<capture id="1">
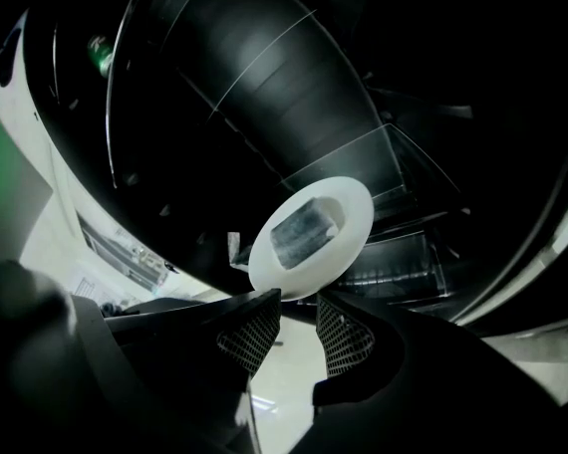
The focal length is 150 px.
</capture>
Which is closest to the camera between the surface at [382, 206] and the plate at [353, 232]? The plate at [353, 232].
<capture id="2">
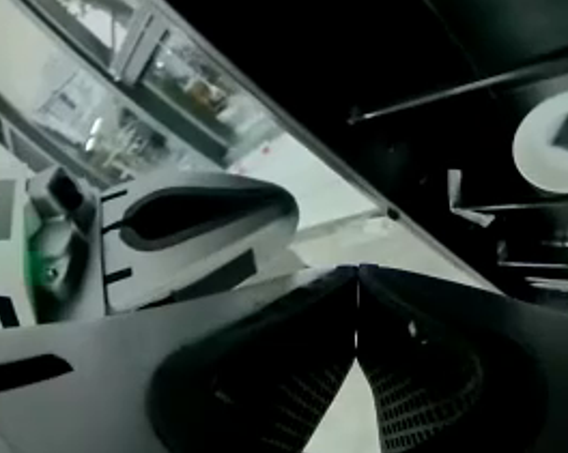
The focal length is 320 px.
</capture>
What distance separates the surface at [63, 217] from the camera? Approx. 15.8 centimeters.
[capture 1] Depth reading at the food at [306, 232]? Approx. 12.5 centimeters.
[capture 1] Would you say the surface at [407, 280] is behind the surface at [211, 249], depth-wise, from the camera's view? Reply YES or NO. YES.
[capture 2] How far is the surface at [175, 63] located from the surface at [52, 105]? Approx. 117.8 centimeters.
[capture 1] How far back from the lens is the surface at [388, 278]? Approx. 37.9 centimeters.
